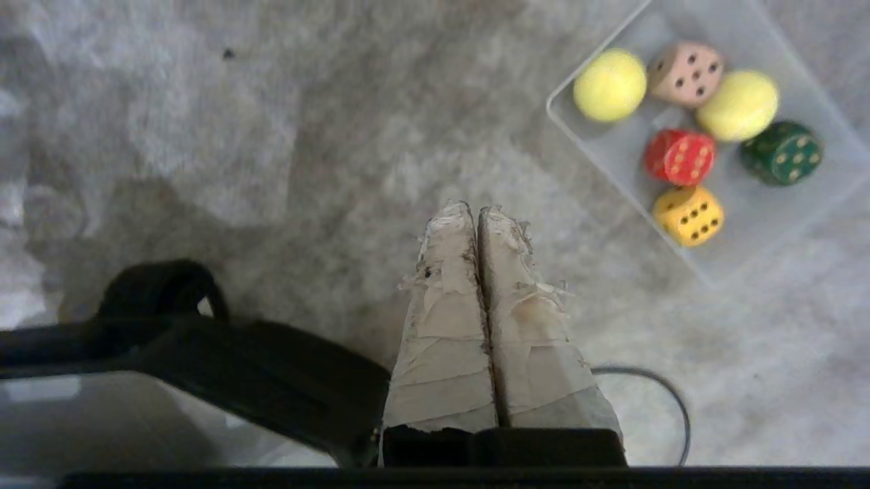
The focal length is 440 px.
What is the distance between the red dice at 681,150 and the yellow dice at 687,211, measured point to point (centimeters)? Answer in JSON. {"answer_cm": 6}
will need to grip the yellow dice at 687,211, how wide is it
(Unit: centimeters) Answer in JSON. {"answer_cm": 5}
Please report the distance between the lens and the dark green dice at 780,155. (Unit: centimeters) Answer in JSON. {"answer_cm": 41}
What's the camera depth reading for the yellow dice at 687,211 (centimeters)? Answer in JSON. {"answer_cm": 43}
